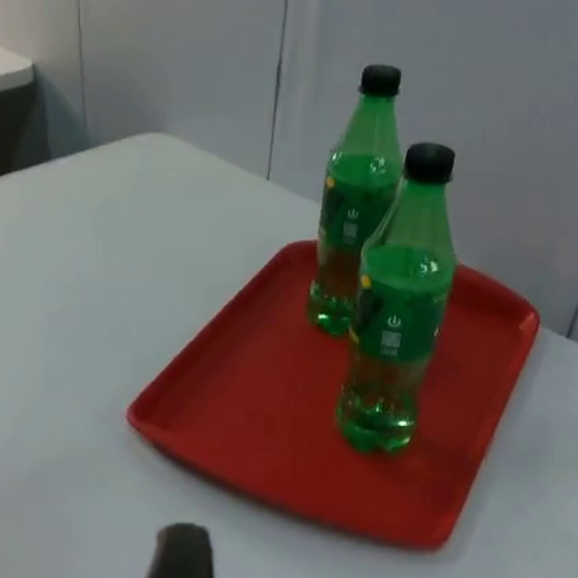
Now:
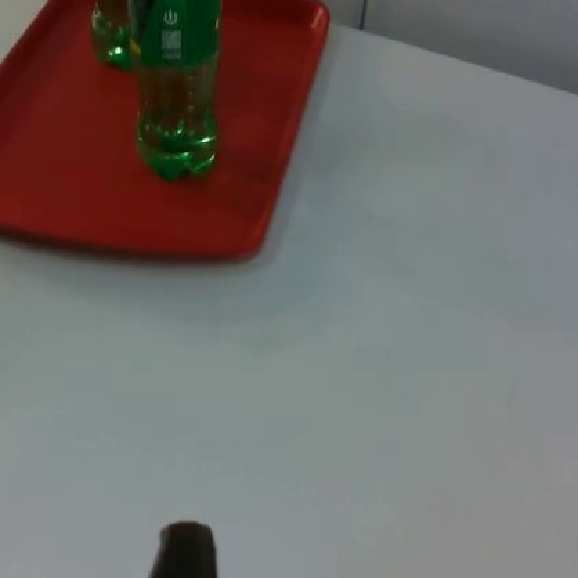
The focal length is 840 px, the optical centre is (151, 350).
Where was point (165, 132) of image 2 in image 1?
[364, 408]
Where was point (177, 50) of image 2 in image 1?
[395, 348]
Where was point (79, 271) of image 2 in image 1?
[263, 526]
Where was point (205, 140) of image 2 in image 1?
[402, 423]
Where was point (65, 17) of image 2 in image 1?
[284, 276]
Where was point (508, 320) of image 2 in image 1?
out of view
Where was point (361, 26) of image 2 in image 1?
[569, 335]
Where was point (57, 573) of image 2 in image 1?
out of view
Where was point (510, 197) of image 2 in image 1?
out of view
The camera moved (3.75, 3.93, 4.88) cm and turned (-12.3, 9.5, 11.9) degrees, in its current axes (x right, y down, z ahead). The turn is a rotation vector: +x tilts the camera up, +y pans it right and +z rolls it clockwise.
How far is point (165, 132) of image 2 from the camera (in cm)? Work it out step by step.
In image 1: (364, 408)
Lens distortion: small
Without the rotation = (364, 408) rotated by (12.3, -9.5, -11.9) degrees = (211, 198)
Parallax in y = 198 − 132 = 66 px
Pixels from centre = 198 − 350 = -152 px
Depth = (focal length × move down − pixels from centre × move ahead) ÷ parallax = (840 × 3.93 − (-152) × 4.88) ÷ 66 = (3301.2 − (-741.76)) ÷ 66 = 4042.96 ÷ 66 = 61.3 cm
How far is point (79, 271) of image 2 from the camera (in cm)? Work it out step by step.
In image 1: (263, 526)
Lens distortion: small
Without the rotation = (263, 526) rotated by (12.3, -9.5, -11.9) degrees = (137, 331)
Parallax in y = 331 − 271 = 60 px
Pixels from centre = 331 − 350 = -19 px
Depth = (focal length × move down − pixels from centre × move ahead) ÷ parallax = (840 × 3.93 − (-19) × 4.88) ÷ 60 = (3301.2 − (-92.72)) ÷ 60 = 3393.92 ÷ 60 = 56.6 cm
